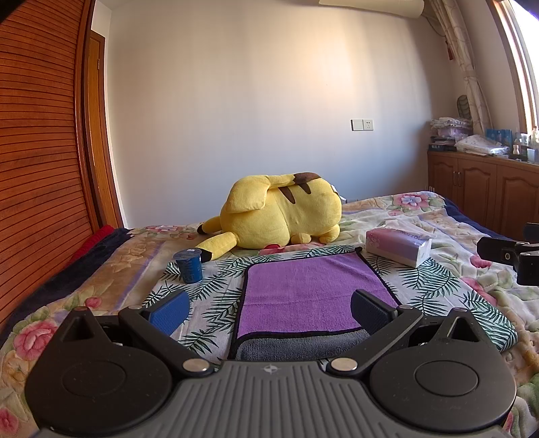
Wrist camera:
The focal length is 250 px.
Which way along the image's horizontal axis does the purple towel @ (303, 293) need to go to meet the blue cup? Select left or right.
[A] right
[B] left
Answer: [B] left
With respect to the camera, is the grey underside moved farther or closer when it's brought to the purple towel @ (303, 293)?
[A] closer
[B] farther
Answer: [B] farther
Horizontal direction for moving the tissue pack to the blue cup? (left/right)
[A] left
[B] right
Answer: [A] left
In the wrist camera image, does the leaf-print cloth @ (216, 296) need to be moved right or left to be at the tissue pack?
[A] right
[B] left
Answer: [A] right
Hey, in this wrist-cam shot, is the blue cup down or up from the grey underside?
[A] down
[B] up
Answer: [B] up
